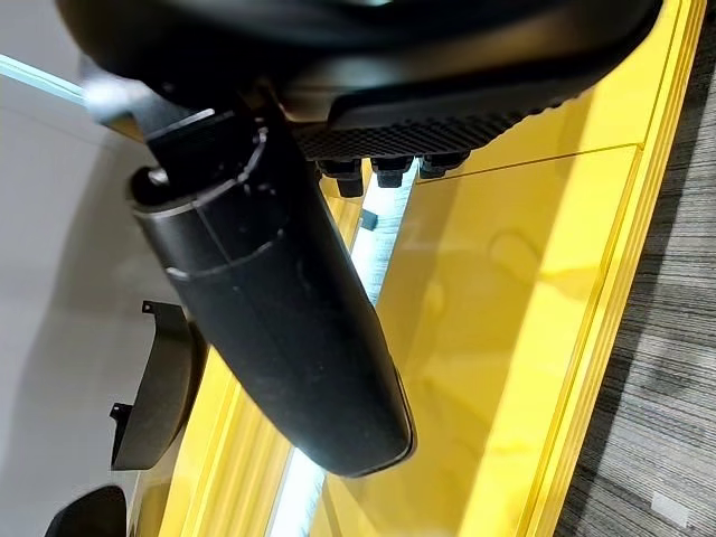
How far back from the lens is the spot at (x=460, y=278)?
a. 25.8 centimeters b. 118.9 centimeters c. 55.4 centimeters
Answer: c
Find the depth of the spot at (x=609, y=399).
a. 15.3 centimeters b. 96.5 centimeters c. 52.3 centimeters d. 28.3 centimeters
Answer: c
If I'm looking through this camera, how far away is the spot at (x=621, y=119)?
a. 189.2 centimeters b. 68.2 centimeters c. 113.6 centimeters d. 40.9 centimeters
Answer: d
Can you tell me which is farther away, the spot at (x=528, y=514) or the spot at (x=591, y=490)?
a. the spot at (x=591, y=490) b. the spot at (x=528, y=514)
Answer: a
What's the distance to the spot at (x=461, y=332) from the camera position?
a. 51.6 centimeters b. 36.5 centimeters
Answer: a
Estimate the distance between the camera and the spot at (x=180, y=398).
a. 13.6 centimeters b. 27.9 centimeters c. 6.7 centimeters
Answer: b
